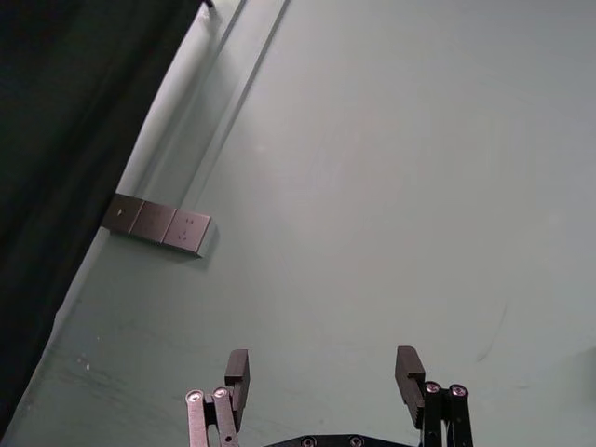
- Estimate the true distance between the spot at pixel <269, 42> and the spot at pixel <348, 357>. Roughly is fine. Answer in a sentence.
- The 3D distance between the spot at pixel <269, 42> and the spot at pixel <348, 357> comes to 33 in.
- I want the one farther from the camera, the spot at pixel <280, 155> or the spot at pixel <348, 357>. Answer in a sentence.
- Checking the spot at pixel <280, 155> against the spot at pixel <348, 357>, the farther from the camera turns out to be the spot at pixel <280, 155>.
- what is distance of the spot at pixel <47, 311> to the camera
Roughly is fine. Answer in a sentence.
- From the lens, the spot at pixel <47, 311> is about 30 in away.
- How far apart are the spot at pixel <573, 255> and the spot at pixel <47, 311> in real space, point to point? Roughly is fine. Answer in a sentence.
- The direct distance between the spot at pixel <573, 255> and the spot at pixel <47, 311> works out to 41 in.
